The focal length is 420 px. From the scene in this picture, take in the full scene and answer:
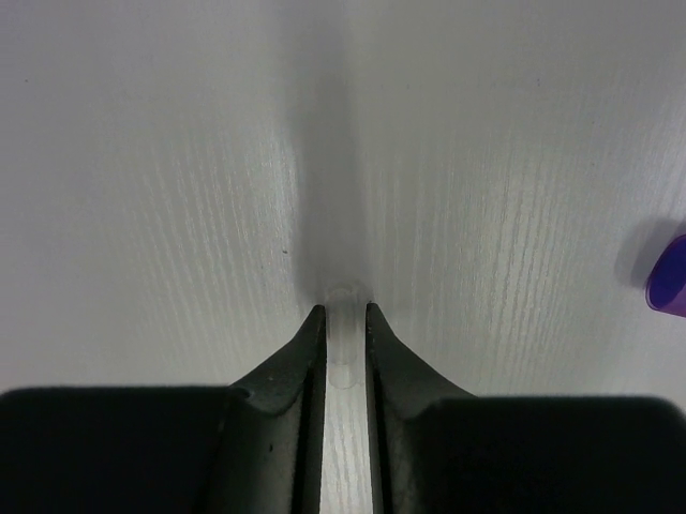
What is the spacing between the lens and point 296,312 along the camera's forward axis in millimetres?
153

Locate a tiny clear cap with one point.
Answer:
(343,345)

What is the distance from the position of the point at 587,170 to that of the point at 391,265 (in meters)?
0.066

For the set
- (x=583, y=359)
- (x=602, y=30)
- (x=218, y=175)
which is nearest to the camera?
(x=602, y=30)

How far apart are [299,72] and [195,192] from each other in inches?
1.98

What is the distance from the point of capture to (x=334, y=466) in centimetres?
18.8

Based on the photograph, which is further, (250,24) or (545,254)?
(545,254)

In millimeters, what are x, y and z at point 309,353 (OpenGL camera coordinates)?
(-9, -22, -97)

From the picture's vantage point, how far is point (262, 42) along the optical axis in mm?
115

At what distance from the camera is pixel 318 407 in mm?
99

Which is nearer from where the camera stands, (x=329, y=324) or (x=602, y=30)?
(x=602, y=30)

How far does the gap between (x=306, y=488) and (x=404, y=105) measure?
0.099m

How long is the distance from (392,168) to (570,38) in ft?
0.188

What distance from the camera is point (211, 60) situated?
0.386ft

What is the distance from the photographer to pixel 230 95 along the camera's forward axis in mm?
121

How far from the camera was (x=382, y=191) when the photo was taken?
0.429 feet

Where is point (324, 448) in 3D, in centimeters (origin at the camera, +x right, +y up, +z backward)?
(-1.1, -8.3, -18.4)

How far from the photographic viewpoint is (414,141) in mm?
124
